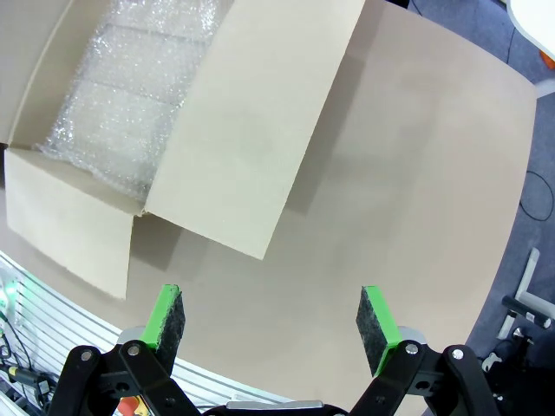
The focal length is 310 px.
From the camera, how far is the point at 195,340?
1.354 ft

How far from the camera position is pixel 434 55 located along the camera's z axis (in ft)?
1.21

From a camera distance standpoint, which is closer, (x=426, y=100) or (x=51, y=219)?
(x=51, y=219)

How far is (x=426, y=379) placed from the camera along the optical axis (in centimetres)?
8.8

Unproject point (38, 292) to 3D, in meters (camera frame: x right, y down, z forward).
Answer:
(-0.574, 0.188, 0.581)

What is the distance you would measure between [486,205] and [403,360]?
1.282 feet

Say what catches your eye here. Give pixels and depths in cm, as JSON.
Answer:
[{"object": "bare table", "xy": [415, 173], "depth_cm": 38.2}]

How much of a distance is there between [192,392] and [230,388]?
0.09 m

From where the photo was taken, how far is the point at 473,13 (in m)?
1.14

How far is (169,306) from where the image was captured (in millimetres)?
118

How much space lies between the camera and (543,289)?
4.076 ft

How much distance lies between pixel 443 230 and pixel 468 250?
54 millimetres

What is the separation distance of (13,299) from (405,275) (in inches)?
34.47

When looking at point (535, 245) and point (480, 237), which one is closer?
point (480, 237)

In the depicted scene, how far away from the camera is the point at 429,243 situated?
0.39 m

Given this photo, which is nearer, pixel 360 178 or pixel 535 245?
pixel 360 178

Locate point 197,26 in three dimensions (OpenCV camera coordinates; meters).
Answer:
(-0.114, -0.264, 0.378)

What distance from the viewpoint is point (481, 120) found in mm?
371
